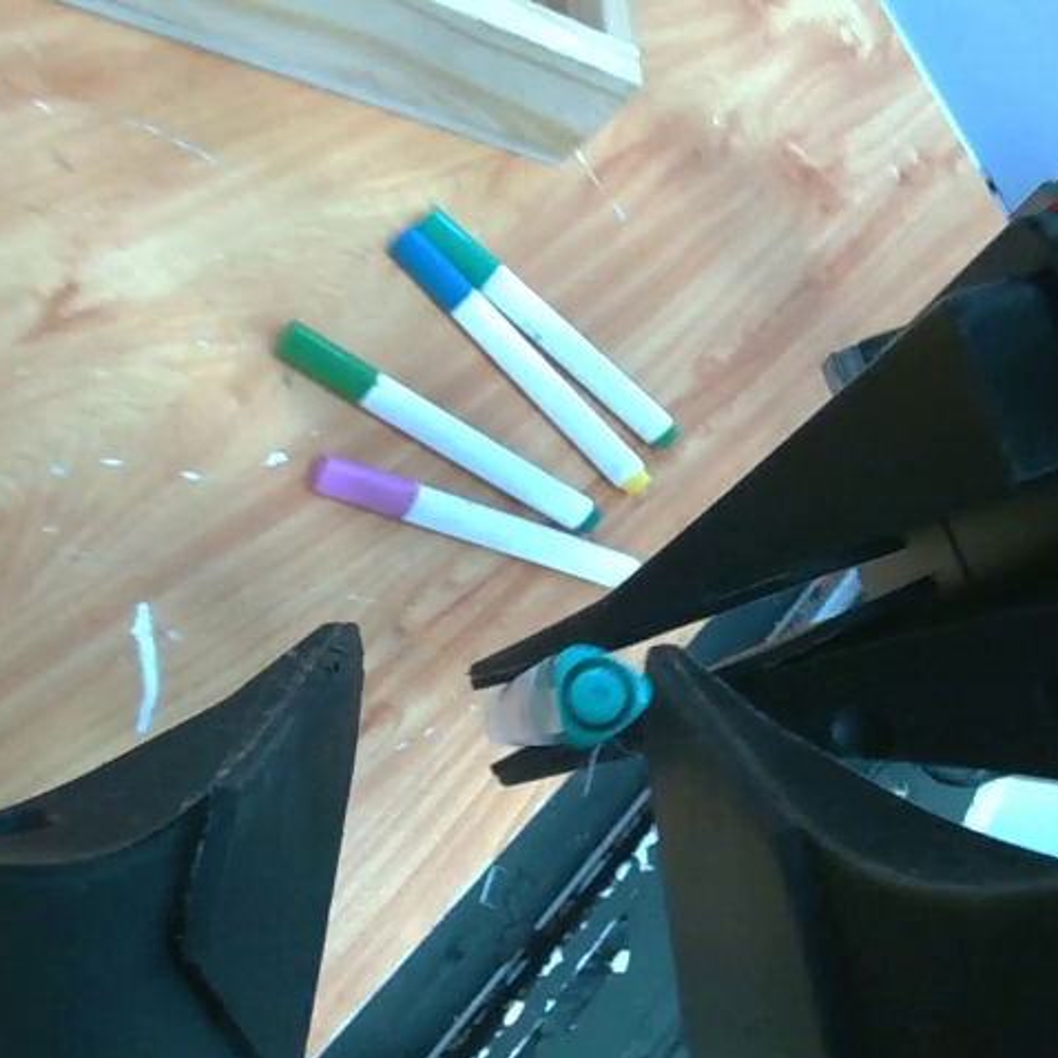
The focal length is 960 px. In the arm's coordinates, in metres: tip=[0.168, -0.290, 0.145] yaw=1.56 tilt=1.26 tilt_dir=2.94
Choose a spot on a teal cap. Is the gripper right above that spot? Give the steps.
Teal cap: at (603, 691)
Going straight down, the gripper lands at: (249, 747)
Gap right in the picture ≈ -0.005 m, ignoring height (the point only appears right of the landing spot because of the viewpoint)
Gap up in the picture ≈ -0.010 m, ignoring height (the point only appears above the landing spot because of the viewpoint)
Picture right, in the arm's axes = (cos(yaw), sin(yaw)) = (cos(1.56), sin(1.56)) = (0.011, 1.000)
Picture up, in the arm's axes = (-sin(yaw), cos(yaw)) = (-1.000, 0.011)
Move = gap right × picture right + gap up × picture up = -0.005 × (0.011, 1.000) + (-0.010) × (-1.000, 0.011) = (0.010, -0.005) m
Goal = tip + move = (0.168, -0.290) + (0.010, -0.005) = (0.178, -0.295) m
Length of the move = √(0.010² + (-0.005)²) = 0.011 m
Lined up (within 0.02 m)? 0.011 < 0.02, so yes
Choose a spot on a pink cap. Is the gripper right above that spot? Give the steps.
Pink cap: at (348, 481)
Going straight down, the gripper lands at: (249, 747)
Gap right in the picture ≈ 0.018 m
Gap up in the picture ≈ 0.079 m
Picture right, in the arm's axes = (cos(yaw), sin(yaw)) = (cos(1.56), sin(1.56)) = (0.011, 1.000)
Picture up, in the arm's axes = (-sin(yaw), cos(yaw)) = (-1.000, 0.011)
Move = gap right × picture right + gap up × picture up = 0.018 × (0.011, 1.000) + 0.079 × (-1.000, 0.011) = (-0.079, 0.019) m
Goal = tip + move = (0.168, -0.290) + (-0.079, 0.019) = (0.089, -0.271) m
Length of the move = √((-0.079)² + 0.019²) = 0.081 m
Lined up (within 0.02 m)? 0.081 ≥ 0.02, so no
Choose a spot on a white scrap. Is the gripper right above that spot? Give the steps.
White scrap: at (140, 625)
Going straight down, the gripper lands at: (249, 747)
Gap right in the picture ≈ -0.033 m
Gap up in the picture ≈ 0.029 m
Picture right, in the arm's axes = (cos(yaw), sin(yaw)) = (cos(1.56), sin(1.56)) = (0.011, 1.000)
Picture up, in the arm's axes = (-sin(yaw), cos(yaw)) = (-1.000, 0.011)
Move = gap right × picture right + gap up × picture up = -0.033 × (0.011, 1.000) + 0.029 × (-1.000, 0.011) = (-0.029, -0.033) m
Goal = tip + move = (0.168, -0.290) + (-0.029, -0.033) = (0.139, -0.323) m
Length of the move = √((-0.029)² + (-0.033)²) = 0.044 m
Lined up (within 0.02 m)? 0.044 ≥ 0.02, so no
